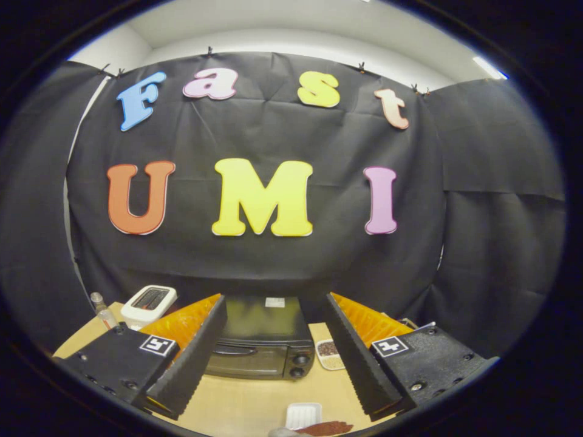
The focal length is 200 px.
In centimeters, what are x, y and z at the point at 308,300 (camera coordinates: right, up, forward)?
(6.9, -35.1, 67.4)

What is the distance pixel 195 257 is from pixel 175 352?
61.2cm

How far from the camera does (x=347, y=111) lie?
691 mm

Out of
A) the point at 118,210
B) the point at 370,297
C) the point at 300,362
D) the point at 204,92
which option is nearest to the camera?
the point at 300,362

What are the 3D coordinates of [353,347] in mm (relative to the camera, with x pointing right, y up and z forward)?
(34, -76, 75)

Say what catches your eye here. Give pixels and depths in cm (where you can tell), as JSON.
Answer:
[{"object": "black toaster oven", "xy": [261, 346], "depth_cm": 27.7}, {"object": "small white tray", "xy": [303, 416]}, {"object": "wooden table", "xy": [249, 400]}, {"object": "white pop-up toaster", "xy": [149, 304], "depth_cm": 37.6}, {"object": "clear bottle", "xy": [103, 311]}]

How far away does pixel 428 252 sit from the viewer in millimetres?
772

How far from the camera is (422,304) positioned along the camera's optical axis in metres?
0.803

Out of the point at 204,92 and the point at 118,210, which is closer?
the point at 118,210

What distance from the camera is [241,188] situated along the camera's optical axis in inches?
25.36

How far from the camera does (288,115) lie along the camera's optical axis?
25.90 inches

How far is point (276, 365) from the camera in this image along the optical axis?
0.263 m

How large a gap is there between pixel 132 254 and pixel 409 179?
118.0 centimetres

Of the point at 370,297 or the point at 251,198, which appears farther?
the point at 370,297

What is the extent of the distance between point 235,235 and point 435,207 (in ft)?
3.018

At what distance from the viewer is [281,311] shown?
1.367 feet

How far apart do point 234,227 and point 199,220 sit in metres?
0.124

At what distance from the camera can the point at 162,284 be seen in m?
0.558
